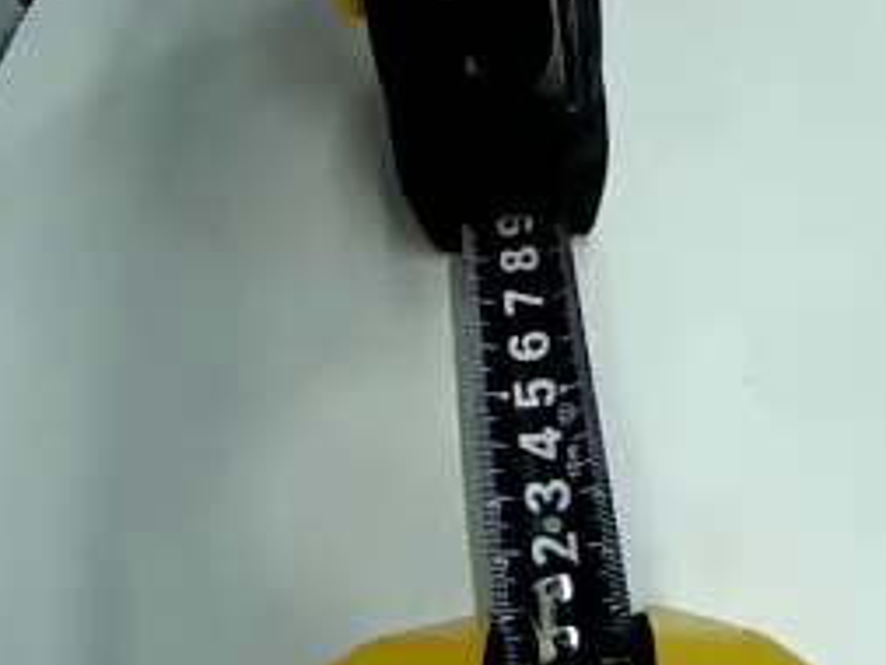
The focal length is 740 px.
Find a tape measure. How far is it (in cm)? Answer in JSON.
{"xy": [562, 610], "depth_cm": 11.7}
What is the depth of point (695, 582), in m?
0.127
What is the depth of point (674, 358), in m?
0.151
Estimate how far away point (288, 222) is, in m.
0.175
